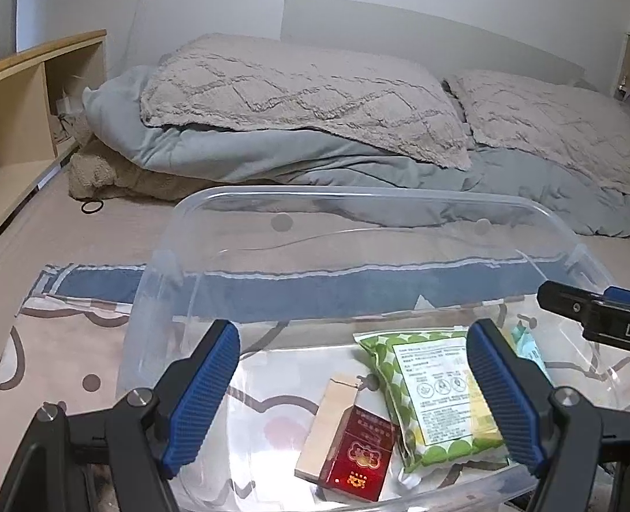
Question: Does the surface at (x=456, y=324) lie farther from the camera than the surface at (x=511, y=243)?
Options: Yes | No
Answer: Yes

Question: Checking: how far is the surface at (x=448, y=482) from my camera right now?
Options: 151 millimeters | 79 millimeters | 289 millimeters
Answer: 289 millimeters

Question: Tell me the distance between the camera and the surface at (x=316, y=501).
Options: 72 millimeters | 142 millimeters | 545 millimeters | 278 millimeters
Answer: 278 millimeters

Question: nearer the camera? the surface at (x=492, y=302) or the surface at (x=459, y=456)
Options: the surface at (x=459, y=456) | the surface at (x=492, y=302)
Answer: the surface at (x=459, y=456)

